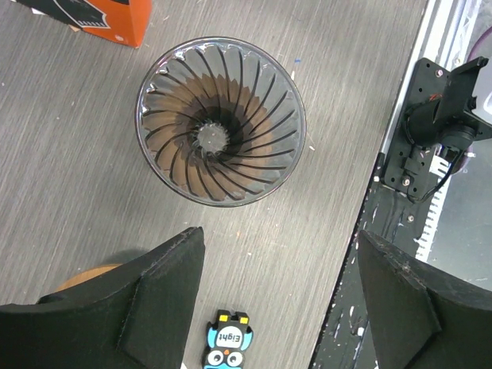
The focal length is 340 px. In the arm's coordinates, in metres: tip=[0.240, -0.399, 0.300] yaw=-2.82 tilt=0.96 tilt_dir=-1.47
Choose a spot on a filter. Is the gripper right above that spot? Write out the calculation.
Filter: at (221, 123)
Spot straight below the gripper: (213, 218)
Offset right in the image ≈ -0.008 m (measured in the arm's xy plane; from this camera angle, the point appears right of the landing spot)
Offset up in the image ≈ 0.083 m
Image right, in the arm's axes = (cos(yaw), sin(yaw)) = (cos(-2.82), sin(-2.82)) = (-0.949, -0.316)
Image up, in the arm's axes = (-sin(yaw), cos(yaw)) = (0.316, -0.949)
Move = offset right × image right + offset up × image up = -0.008 × (-0.949, -0.316) + 0.083 × (0.316, -0.949) = (0.034, -0.076) m
New position = tip + move = (0.240, -0.399) + (0.034, -0.076) = (0.274, -0.475) m
Distance to move = √(0.034² + (-0.076)²) = 0.083 m
Lined up (within 0.02 m)? 0.083 ≥ 0.02, so no
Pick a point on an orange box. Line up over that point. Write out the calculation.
Orange box: at (113, 19)
Spot straight below the gripper: (213, 218)
Offset right in the image ≈ -0.105 m
Offset up in the image ≈ 0.193 m
Image right, in the arm's axes = (cos(yaw), sin(yaw)) = (cos(-2.82), sin(-2.82)) = (-0.949, -0.316)
Image up, in the arm's axes = (-sin(yaw), cos(yaw)) = (0.316, -0.949)
Move = offset right × image right + offset up × image up = -0.105 × (-0.949, -0.316) + 0.193 × (0.316, -0.949) = (0.161, -0.150) m
New position = tip + move = (0.240, -0.399) + (0.161, -0.150) = (0.401, -0.549) m
Distance to move = √(0.161² + (-0.150)²) = 0.220 m
Lined up to begin with (within 0.02 m)? 0.220 ≥ 0.02, so no
